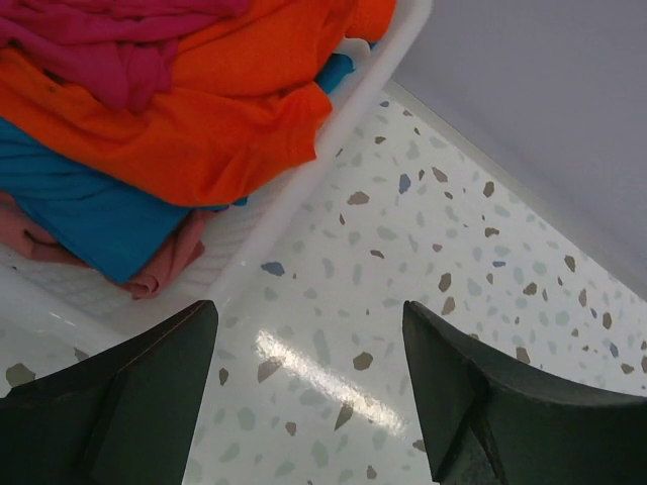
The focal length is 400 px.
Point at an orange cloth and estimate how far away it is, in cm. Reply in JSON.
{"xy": [244, 111], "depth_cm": 26.4}
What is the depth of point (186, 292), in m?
0.244
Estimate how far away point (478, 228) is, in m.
0.404
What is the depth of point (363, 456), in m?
0.321
